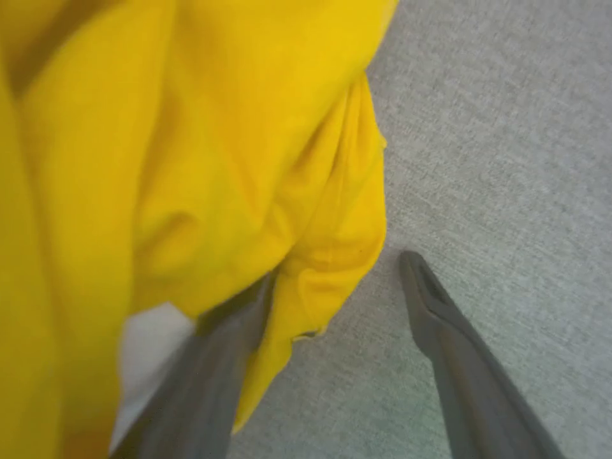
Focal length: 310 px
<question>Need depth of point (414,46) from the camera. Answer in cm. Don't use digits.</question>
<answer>Nine centimetres.</answer>
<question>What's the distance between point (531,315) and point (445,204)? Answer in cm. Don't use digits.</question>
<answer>Four centimetres.</answer>
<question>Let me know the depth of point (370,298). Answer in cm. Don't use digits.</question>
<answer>Nine centimetres.</answer>
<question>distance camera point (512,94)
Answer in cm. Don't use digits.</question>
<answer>Nine centimetres.</answer>
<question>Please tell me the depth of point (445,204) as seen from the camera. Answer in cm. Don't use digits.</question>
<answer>Nine centimetres.</answer>
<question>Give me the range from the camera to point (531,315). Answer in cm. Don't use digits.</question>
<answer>Nine centimetres.</answer>
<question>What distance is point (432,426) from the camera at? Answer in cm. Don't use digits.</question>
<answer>Nine centimetres.</answer>
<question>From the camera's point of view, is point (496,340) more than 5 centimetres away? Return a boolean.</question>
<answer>True</answer>
